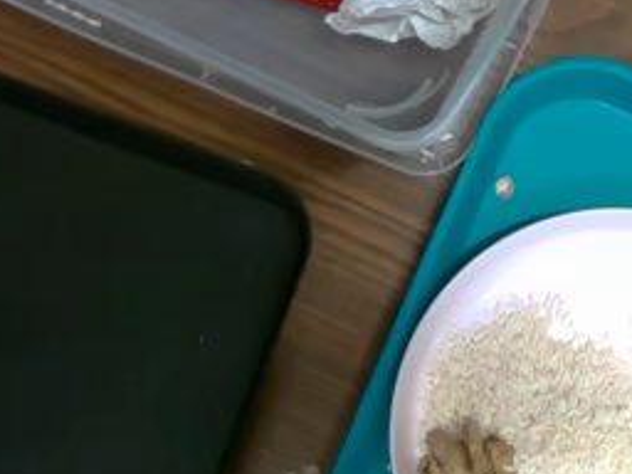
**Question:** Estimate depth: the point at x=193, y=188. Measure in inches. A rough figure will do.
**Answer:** 14 inches

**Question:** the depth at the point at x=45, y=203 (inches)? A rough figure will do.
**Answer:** 14 inches

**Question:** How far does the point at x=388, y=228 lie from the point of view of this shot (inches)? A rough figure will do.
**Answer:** 14 inches

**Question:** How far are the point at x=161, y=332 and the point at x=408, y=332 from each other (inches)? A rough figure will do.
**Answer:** 4 inches

